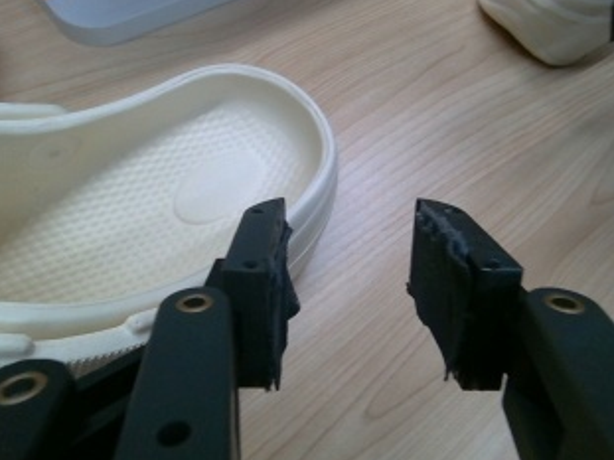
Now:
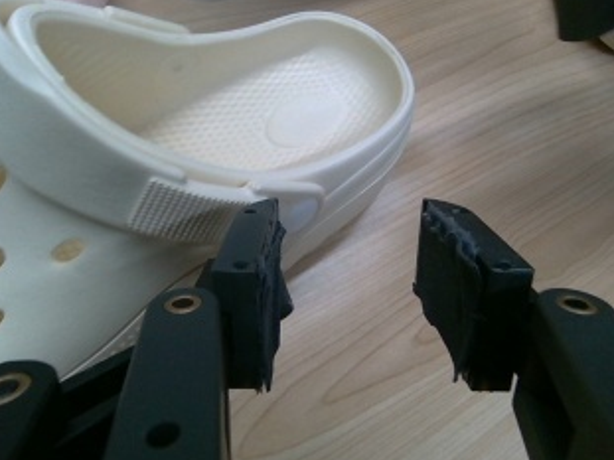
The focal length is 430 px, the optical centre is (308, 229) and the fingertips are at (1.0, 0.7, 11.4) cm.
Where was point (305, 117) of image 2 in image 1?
[218, 185]
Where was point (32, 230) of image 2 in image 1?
out of view
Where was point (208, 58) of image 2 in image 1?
[92, 135]
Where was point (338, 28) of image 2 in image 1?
[246, 80]
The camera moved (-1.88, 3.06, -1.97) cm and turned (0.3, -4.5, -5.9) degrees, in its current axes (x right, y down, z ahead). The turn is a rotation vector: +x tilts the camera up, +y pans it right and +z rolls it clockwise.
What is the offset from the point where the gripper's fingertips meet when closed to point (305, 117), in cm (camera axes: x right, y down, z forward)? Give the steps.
Same point in image 1: (218, 185)
Lens distortion: small
With the camera's turn undone = (218, 185) rotated by (-0.3, 4.5, 5.9) degrees = (258, 181)
Shift in y = 181 - 117 = 64 px
Pixels from centre = 181 - 229 = -48 px
Depth = (focal length * move down - pixels from centre * move ahead) / shift = (430 * 3.06 - (-48) * (-1.97)) / 64 = (1315.8 - 94.56) / 64 = 1221.24 / 64 = 19.1 cm
Right of the camera = (x - centre x) * depth / focal length = (305 - 308) * 19.1 / 430 = -0.1 cm
Down from the camera = (y - centre y) * depth / focal length = (117 - 229) * 19.1 / 430 = -5.0 cm
From the fingertips = (right, down, depth) - fingertips = (-0.1, -5.0, 19.1) - (1.0, 0.7, 11.4) = (-1.1, -5.7, 7.7) cm
Would closing now pinch that exact spot? no
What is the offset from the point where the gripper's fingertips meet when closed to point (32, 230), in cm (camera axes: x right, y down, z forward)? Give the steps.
Same point in image 1: out of view, so can't triangulate
Depth by eye ≈ 11.1 cm
Right of the camera = (x - centre x) * depth / focal length = (32 - 308) * 11.1 / 430 = -7.1 cm
Down from the camera = (y - centre y) * depth / focal length = (230 - 229) * 11.1 / 430 = 0.0 cm
From the fingertips = (right, down, depth) - fingertips = (-7.1, 0.0, 11.1) - (1.0, 0.7, 11.4) = (-8.1, -0.7, -0.3) cm
Would closing now pinch that exact spot? no
